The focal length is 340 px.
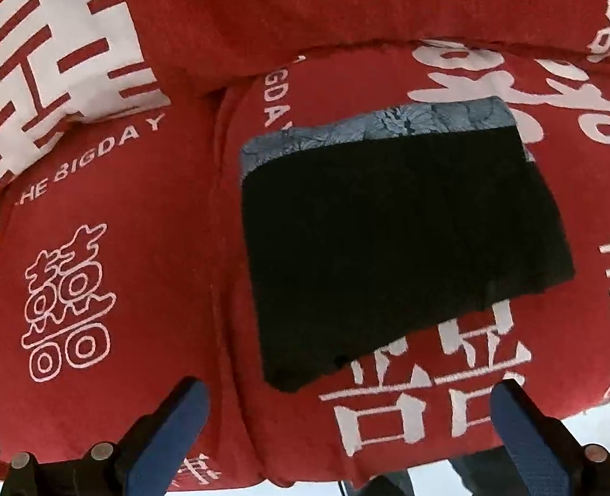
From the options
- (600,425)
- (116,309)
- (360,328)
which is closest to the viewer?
(360,328)

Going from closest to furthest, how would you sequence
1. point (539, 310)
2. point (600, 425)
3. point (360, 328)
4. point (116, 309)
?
1. point (360, 328)
2. point (539, 310)
3. point (116, 309)
4. point (600, 425)

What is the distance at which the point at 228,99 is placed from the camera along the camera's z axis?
42.5 cm

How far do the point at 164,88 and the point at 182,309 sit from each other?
0.922ft

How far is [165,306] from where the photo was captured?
1.104ft

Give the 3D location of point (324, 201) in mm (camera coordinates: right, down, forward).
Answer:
(14, -36, 259)

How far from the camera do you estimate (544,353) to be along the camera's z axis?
0.271 m

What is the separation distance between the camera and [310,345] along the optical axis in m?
0.234

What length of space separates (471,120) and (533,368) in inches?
9.95

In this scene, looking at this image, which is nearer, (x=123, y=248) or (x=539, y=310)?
(x=539, y=310)

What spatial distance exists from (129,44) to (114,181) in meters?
0.177

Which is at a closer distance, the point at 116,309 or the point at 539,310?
the point at 539,310

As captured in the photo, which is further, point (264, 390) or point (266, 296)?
point (264, 390)

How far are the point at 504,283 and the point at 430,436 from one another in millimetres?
175

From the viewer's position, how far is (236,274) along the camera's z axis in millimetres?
343

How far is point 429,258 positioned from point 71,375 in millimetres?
413

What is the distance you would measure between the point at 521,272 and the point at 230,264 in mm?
276

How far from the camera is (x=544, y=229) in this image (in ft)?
0.767

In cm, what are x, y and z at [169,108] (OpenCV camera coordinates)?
(-19.6, -20.1, 42.8)

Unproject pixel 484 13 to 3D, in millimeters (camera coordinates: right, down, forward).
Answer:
(217, -316, 317)

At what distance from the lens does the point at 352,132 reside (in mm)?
273

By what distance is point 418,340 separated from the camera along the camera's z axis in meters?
0.288

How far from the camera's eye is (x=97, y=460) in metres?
0.066
